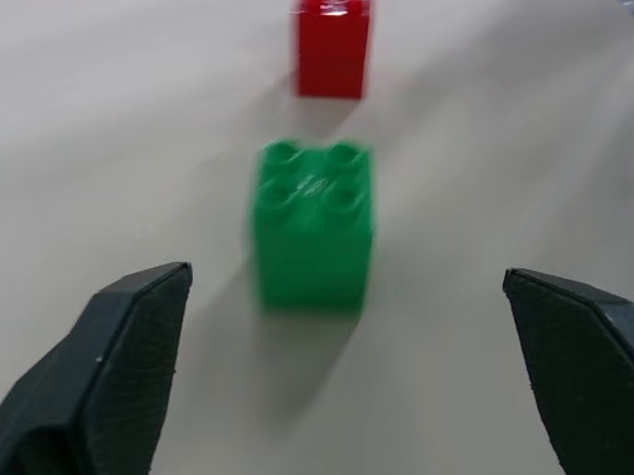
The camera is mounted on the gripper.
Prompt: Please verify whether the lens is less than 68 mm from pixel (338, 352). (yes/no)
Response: No

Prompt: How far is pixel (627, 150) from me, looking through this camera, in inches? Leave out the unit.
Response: 7.9

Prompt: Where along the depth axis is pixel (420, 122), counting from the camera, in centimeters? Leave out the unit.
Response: 21.7

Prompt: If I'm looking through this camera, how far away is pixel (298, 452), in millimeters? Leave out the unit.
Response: 118

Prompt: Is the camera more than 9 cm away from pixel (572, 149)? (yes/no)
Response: Yes

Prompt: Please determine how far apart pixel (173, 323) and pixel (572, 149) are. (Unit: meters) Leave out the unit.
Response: 0.180

